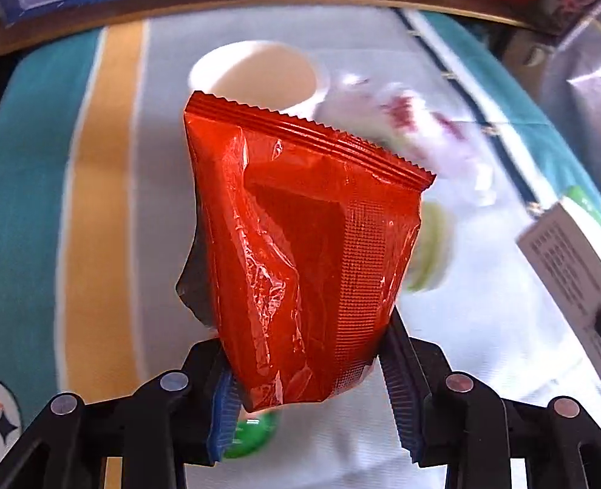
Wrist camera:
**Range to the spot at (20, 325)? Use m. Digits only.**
0.185

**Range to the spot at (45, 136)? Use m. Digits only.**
0.254

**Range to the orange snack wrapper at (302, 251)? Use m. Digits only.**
0.086

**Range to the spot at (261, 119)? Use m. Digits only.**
0.079

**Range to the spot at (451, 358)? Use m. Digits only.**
0.213

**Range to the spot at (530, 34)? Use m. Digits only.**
0.486

